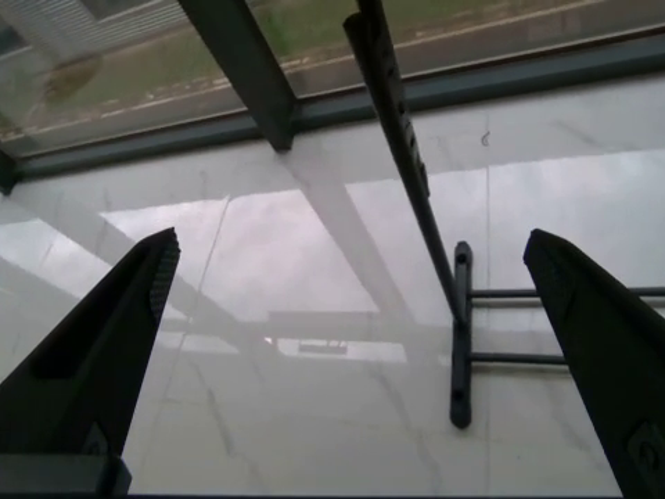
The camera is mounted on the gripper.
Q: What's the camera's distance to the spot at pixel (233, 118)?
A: Its depth is about 1.405 m.
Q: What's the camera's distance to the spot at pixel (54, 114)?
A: Its depth is about 1.513 m.
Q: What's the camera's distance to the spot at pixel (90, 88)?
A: Its depth is about 1.393 m.
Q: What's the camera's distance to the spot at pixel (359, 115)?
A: Its depth is about 1.257 m.
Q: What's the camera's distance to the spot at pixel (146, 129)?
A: Its depth is about 1.523 m.
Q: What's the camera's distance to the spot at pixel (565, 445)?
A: Its depth is about 0.778 m.
